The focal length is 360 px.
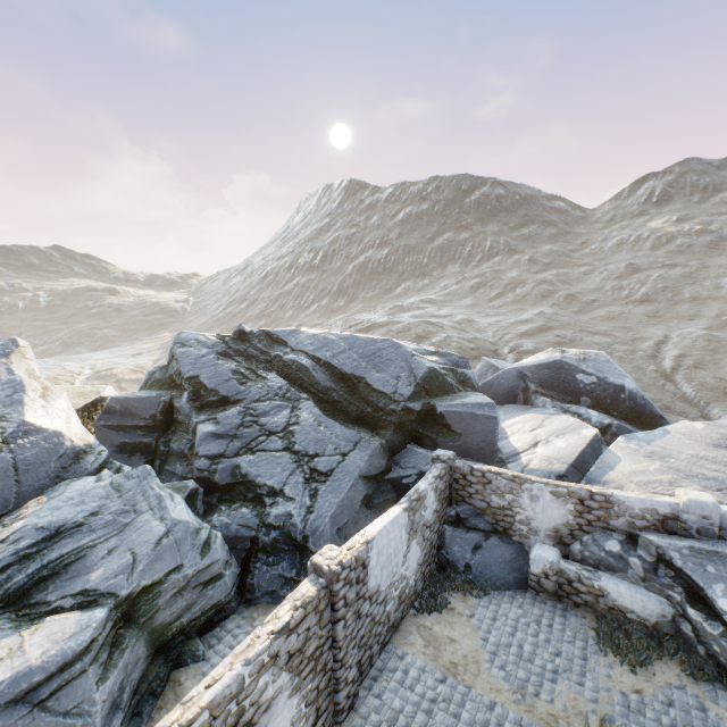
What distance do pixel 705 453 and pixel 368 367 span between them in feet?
41.2

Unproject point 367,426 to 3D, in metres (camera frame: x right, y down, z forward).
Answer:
(0.16, 2.50, 14.39)

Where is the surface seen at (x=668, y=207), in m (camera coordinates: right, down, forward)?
(64.03, -32.79, 76.31)

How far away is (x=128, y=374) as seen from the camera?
6912cm

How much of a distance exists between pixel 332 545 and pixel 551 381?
15534 mm

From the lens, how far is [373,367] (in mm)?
15688

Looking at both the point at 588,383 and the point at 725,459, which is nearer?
the point at 725,459

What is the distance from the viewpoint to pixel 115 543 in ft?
27.8

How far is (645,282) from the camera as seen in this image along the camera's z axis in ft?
169

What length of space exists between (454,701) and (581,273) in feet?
222

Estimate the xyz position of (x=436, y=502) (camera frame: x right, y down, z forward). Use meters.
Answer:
(2.21, 4.20, 10.96)

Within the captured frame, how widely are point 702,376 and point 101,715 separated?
131 feet

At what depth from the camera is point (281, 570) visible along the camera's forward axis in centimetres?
1016

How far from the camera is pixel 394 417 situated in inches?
553

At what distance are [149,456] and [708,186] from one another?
11011 centimetres

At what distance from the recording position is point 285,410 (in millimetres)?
13555

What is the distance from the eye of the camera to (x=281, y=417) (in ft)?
43.5

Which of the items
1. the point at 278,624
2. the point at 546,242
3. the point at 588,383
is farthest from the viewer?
the point at 546,242

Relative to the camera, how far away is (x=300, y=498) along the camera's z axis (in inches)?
420

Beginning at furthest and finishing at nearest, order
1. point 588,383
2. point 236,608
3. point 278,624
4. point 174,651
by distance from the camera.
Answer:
point 588,383 > point 236,608 > point 174,651 > point 278,624

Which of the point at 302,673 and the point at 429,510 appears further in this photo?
the point at 429,510

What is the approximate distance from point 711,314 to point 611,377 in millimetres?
36558

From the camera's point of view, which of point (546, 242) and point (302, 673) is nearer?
point (302, 673)
